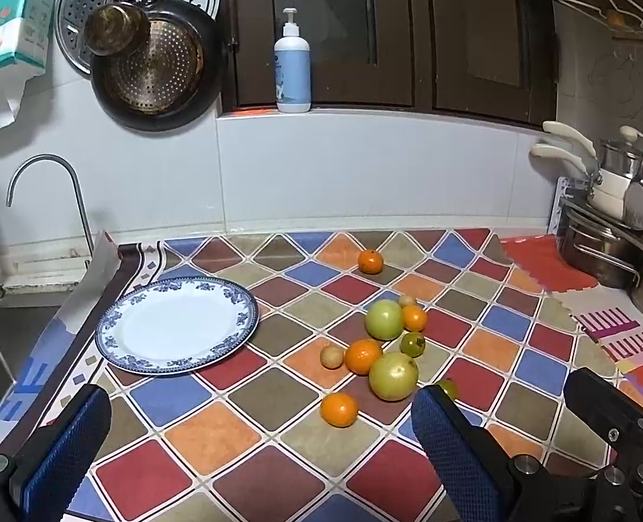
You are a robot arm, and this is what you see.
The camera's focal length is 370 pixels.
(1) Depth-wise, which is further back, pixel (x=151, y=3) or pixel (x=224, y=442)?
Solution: That would be pixel (x=151, y=3).
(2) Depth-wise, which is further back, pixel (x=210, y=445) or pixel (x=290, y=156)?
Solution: That would be pixel (x=290, y=156).
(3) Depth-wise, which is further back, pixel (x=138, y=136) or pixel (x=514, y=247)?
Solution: That would be pixel (x=514, y=247).
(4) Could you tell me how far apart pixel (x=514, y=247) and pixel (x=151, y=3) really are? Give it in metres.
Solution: Straight line: 0.807 meters.
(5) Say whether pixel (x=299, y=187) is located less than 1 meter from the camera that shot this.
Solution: Yes.
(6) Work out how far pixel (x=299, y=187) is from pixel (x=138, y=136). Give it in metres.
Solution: Looks like 0.295 meters.
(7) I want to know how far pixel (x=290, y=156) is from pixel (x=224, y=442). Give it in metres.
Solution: Roughly 0.467 meters.
